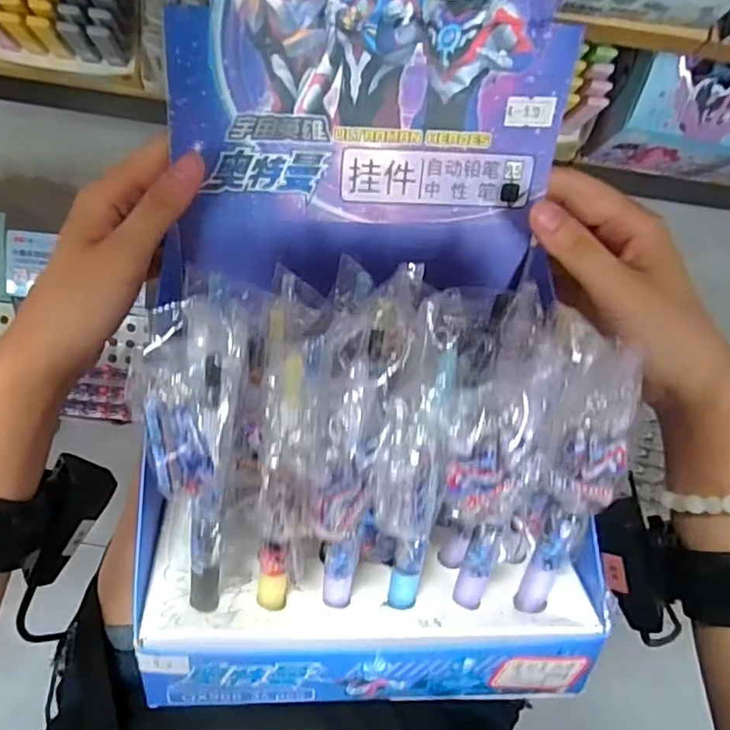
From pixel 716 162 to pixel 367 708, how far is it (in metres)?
0.670

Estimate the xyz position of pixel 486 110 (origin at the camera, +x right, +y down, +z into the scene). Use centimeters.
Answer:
(5.4, -11.6, 31.1)

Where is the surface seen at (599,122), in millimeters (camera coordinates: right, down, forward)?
(242, -251, 722)

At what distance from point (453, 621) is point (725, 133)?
0.641 m

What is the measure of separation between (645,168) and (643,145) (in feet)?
0.170

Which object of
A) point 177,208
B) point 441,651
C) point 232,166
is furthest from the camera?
point 232,166

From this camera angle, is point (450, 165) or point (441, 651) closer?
point (441, 651)

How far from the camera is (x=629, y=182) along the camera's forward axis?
32.67 inches

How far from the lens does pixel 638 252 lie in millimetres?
314

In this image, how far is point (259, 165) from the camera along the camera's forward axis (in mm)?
305

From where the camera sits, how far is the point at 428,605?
250 mm

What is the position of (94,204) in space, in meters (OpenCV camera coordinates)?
(-0.122, -0.071, 0.277)

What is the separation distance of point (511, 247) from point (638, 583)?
19.8 cm

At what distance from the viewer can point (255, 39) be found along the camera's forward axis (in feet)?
0.934

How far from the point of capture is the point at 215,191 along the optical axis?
30.5cm

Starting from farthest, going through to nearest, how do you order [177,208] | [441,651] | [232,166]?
[232,166]
[177,208]
[441,651]

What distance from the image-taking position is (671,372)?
0.305 m

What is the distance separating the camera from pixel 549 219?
300 mm

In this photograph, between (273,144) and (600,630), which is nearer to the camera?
(600,630)

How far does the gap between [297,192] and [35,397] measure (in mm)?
157

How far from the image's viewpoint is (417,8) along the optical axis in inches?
11.56

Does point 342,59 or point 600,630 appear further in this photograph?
point 342,59

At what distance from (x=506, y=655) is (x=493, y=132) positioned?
0.234 meters
